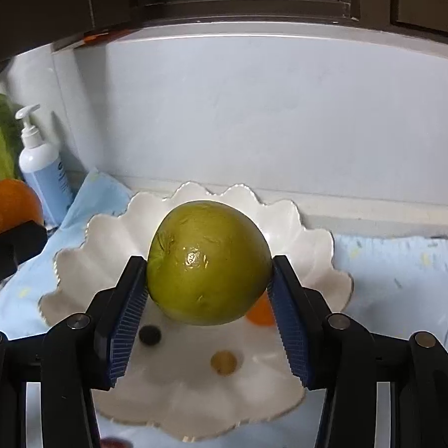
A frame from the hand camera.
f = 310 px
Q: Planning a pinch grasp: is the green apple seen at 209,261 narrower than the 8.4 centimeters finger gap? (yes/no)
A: yes
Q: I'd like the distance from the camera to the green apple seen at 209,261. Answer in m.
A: 0.094 meters
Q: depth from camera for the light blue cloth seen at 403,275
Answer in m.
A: 0.287 meters
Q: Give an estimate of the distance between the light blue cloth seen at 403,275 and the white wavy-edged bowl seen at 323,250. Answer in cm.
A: 11.7 centimeters
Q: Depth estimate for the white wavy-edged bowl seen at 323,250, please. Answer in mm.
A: 281 millimeters
